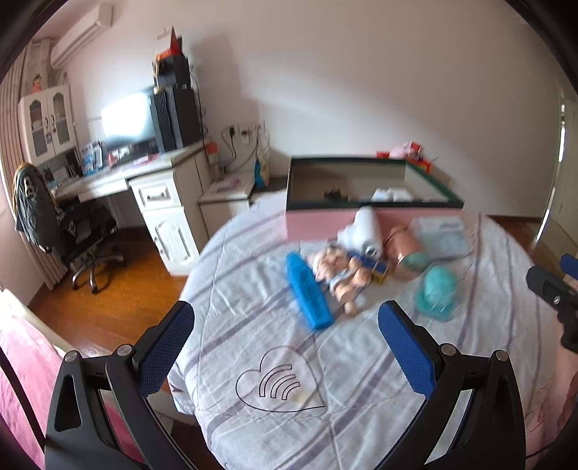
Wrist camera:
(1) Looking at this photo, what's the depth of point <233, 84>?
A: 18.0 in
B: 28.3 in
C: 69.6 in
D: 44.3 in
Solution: D
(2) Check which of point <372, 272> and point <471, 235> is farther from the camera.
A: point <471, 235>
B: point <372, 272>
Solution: A
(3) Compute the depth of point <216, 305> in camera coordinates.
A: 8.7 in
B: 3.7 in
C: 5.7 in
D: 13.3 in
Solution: A
